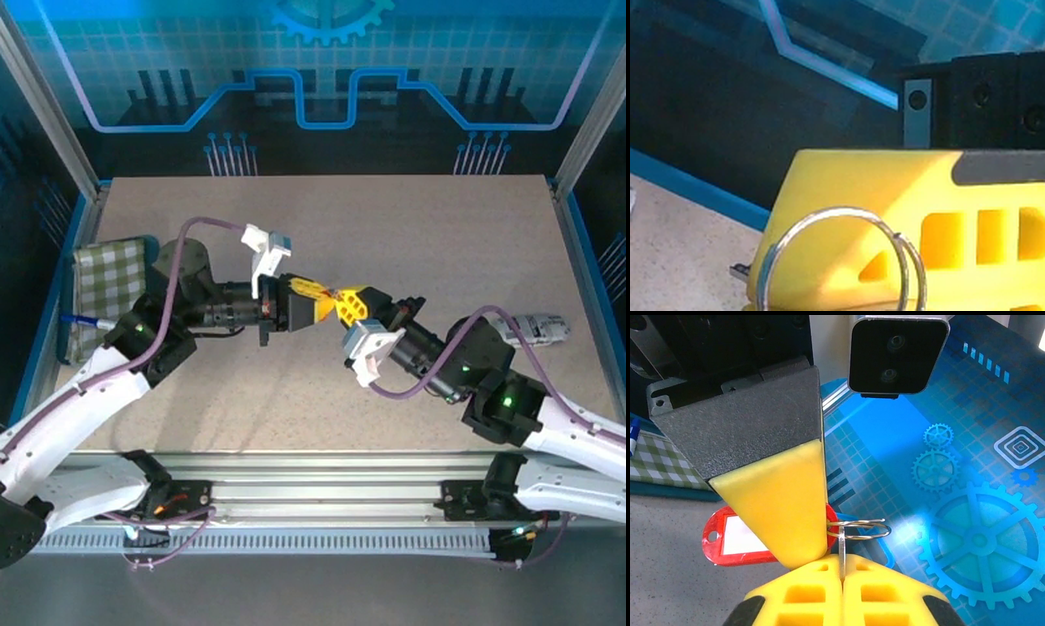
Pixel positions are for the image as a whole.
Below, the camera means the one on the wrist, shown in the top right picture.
Distance of the spot at pixel (823,60) from the lens?
[A] 702 millimeters [B] 1498 millimeters
A
Tell me whether the spot at pixel (831,233) is closer to the camera than the spot at pixel (933,12).
[A] No [B] Yes
B
I need to know: is the spot at pixel (759,217) over 1000 millimeters from the camera?
[A] No [B] Yes
A
the camera and the spot at pixel (947,6) less than 300 millimeters apart?
[A] No [B] Yes
A
